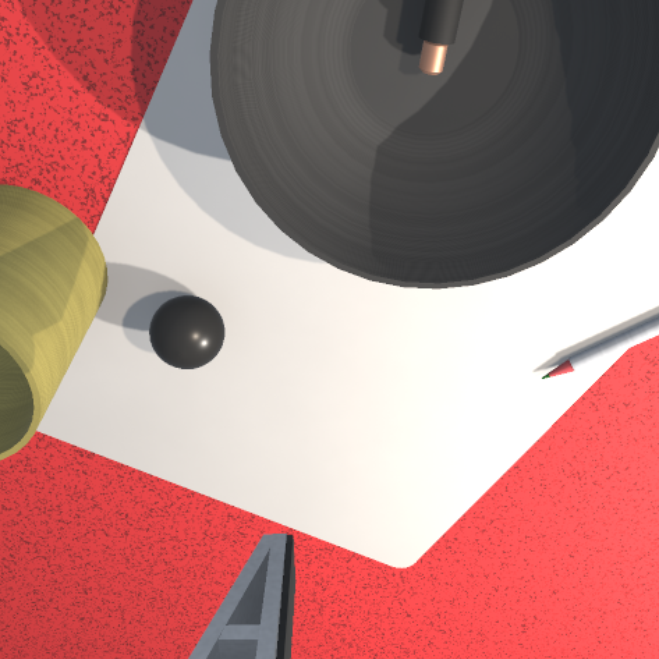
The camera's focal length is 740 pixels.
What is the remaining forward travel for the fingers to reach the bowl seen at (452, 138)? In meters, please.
0.277

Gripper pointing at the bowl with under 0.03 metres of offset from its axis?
Yep.

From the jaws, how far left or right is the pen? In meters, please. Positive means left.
-0.134

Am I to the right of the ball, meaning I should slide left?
Yep.

